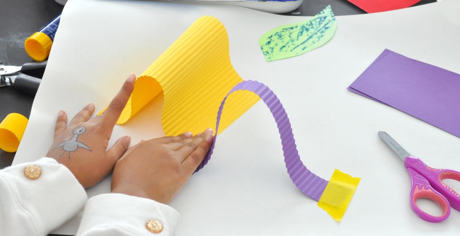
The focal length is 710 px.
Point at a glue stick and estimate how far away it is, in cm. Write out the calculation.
Position in the image: (42, 40)
Opposite edges: (30, 56), (60, 15)
Span in the image = √((60 − 30)² + (56 − 15)²) = 51 px
Real span ≈ 7.3 cm
Depth = focal length × real span / span in the image = 710 × 7.3 / 51 = 101.6 cm
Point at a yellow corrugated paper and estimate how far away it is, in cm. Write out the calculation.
Position in the image: (193, 82)
Opposite edges: (121, 123), (228, 46)
Span in the image = √((228 − 121)² + (123 − 46)²) = 132 px
Real span ≈ 17.4 cm
Depth = focal length × real span / span in the image = 710 × 17.4 / 132 = 93.6 cm
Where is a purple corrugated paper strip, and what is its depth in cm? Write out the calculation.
Position in the image: (286, 141)
Opposite edges: (236, 85), (320, 196)
Span in the image = √((320 − 236)² + (196 − 85)²) = 139 px
Real span ≈ 16.7 cm
Depth = focal length × real span / span in the image = 710 × 16.7 / 139 = 85.3 cm
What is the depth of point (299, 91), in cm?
94.6
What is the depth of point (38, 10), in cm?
109.0
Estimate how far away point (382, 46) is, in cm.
102.0
